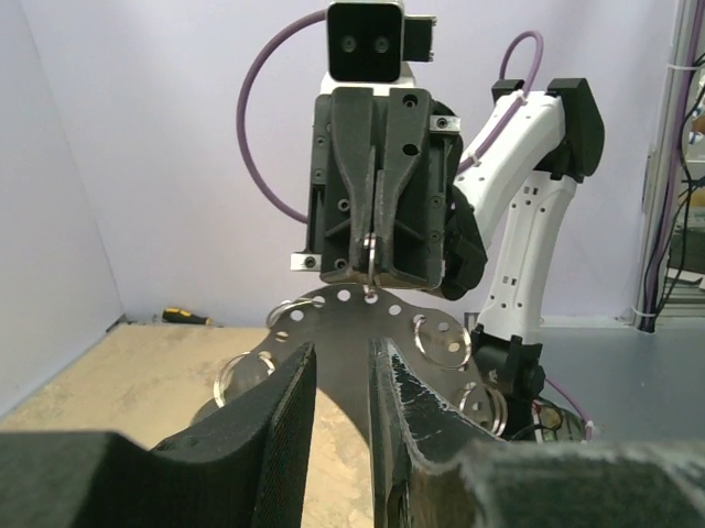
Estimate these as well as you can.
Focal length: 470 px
measured depth of the point at (415, 211) ... 233 millimeters
Euclidean the point at (635, 53)–the point at (638, 114) ... 87 millimeters
viewer distance to the point at (552, 66) ... 688 millimeters
further back: the point at (638, 114) or the point at (143, 342) ... the point at (143, 342)
far object the point at (646, 196) vs the point at (525, 453) ... the point at (646, 196)
